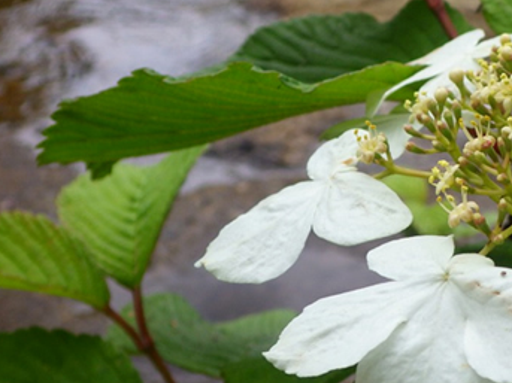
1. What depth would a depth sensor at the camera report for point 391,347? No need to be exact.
From the lens, point 391,347 is about 12 cm away.
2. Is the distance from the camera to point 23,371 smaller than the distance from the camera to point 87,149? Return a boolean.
False
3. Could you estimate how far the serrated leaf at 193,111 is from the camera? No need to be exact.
The serrated leaf at 193,111 is at a depth of 17 cm.
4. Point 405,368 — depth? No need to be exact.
Looking through the camera, point 405,368 is about 12 cm away.
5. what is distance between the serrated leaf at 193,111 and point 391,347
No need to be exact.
The serrated leaf at 193,111 and point 391,347 sit about 6 cm from each other.
